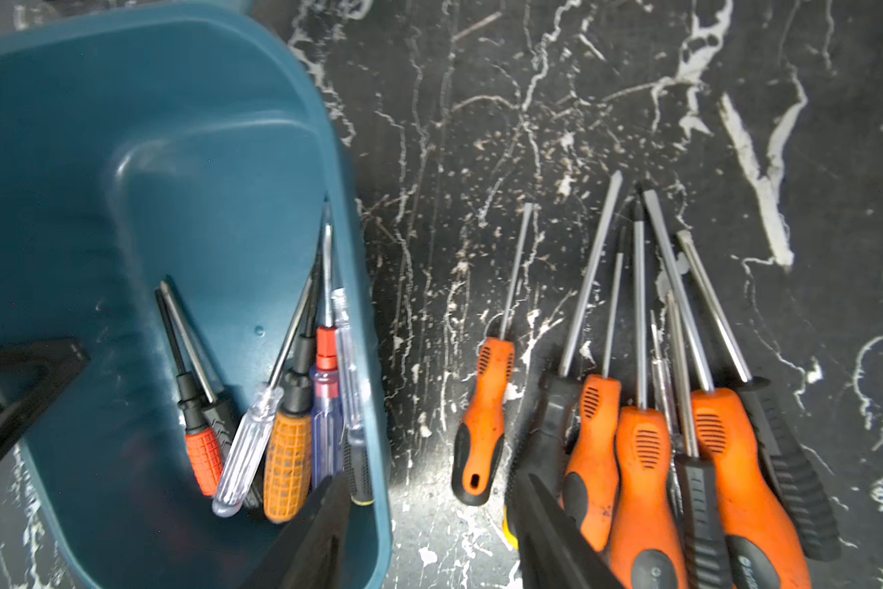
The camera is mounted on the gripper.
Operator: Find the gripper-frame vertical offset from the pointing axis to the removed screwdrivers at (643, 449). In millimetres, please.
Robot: 38 millimetres down
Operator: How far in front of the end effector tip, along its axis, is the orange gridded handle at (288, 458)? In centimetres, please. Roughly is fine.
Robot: about 7 centimetres
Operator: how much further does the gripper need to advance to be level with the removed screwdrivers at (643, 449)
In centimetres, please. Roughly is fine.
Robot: about 5 centimetres
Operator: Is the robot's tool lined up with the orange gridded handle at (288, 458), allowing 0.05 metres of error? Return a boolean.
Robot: false
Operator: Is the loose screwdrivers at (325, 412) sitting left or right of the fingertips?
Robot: left
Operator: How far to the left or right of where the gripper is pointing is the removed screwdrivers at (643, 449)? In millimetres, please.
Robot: 97 millimetres to the right
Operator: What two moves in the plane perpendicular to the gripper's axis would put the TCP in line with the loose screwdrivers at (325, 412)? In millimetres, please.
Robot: 60 millimetres to the left / 46 millimetres down
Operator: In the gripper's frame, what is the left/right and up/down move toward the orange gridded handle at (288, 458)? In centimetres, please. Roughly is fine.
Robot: 8 centimetres to the left / 7 centimetres down
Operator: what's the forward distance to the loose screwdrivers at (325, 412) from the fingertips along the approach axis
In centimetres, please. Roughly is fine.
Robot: about 8 centimetres
